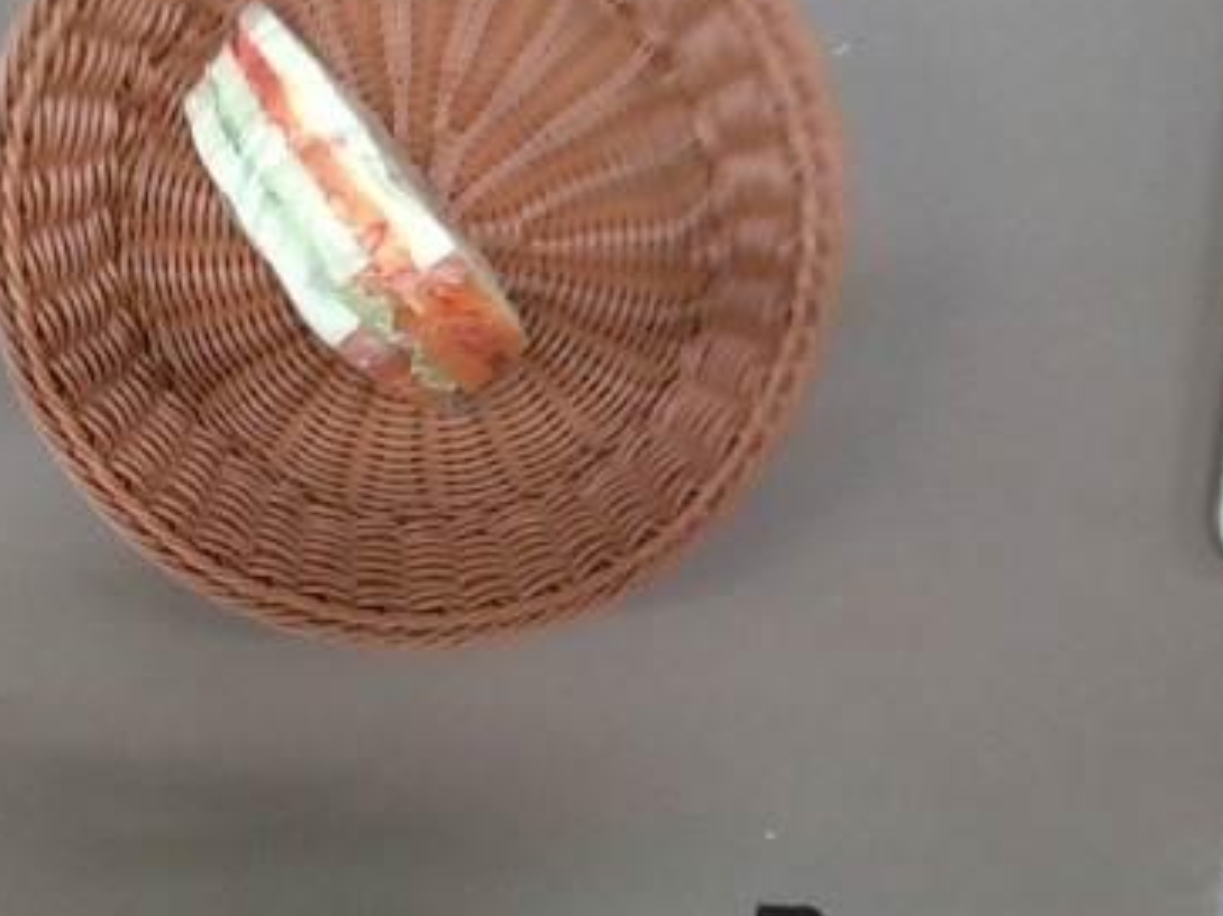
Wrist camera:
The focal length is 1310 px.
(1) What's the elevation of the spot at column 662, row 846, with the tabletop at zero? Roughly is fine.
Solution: 0 inches
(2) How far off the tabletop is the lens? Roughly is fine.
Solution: 20 inches
